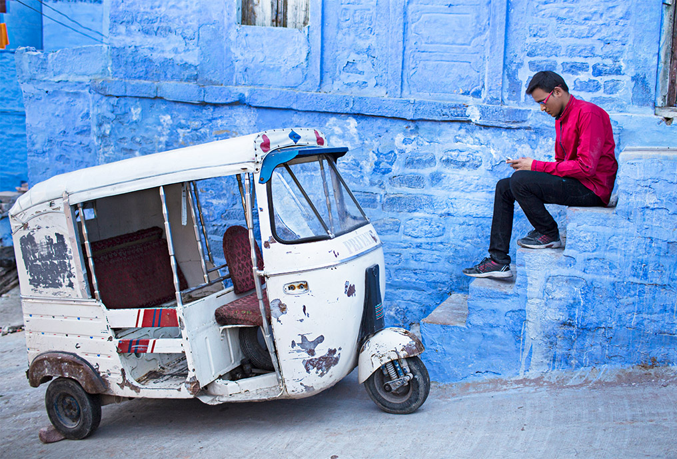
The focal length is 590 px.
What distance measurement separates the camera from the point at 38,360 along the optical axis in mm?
4344

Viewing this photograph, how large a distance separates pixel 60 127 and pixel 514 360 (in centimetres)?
559

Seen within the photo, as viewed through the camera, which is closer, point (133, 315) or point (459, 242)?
point (133, 315)

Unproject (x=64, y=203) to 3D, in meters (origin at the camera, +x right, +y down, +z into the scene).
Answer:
(-1.91, -0.18, 4.09)

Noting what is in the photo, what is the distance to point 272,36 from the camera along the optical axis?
6215mm

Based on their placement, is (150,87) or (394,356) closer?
(394,356)

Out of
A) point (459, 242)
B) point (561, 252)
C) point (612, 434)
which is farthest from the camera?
point (459, 242)

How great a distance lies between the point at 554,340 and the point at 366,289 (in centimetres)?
154

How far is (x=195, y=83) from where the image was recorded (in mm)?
6395

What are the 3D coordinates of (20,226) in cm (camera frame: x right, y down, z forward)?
(-232, -2, 429)

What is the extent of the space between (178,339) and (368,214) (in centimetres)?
266

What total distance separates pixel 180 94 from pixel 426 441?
4.47m

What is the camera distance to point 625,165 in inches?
167

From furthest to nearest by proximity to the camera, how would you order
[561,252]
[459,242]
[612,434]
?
[459,242] → [561,252] → [612,434]

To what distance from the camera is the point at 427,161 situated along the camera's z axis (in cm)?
592

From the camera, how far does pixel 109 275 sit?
15.0 feet

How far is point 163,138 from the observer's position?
6547 millimetres

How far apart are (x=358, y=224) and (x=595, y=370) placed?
208 centimetres

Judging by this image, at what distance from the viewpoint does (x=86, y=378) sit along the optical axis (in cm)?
421

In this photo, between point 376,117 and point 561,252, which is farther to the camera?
point 376,117

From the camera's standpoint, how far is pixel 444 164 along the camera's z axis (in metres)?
5.87

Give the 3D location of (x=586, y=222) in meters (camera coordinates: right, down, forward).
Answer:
(1.83, -0.05, 4.33)

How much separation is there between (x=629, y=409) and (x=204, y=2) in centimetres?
553
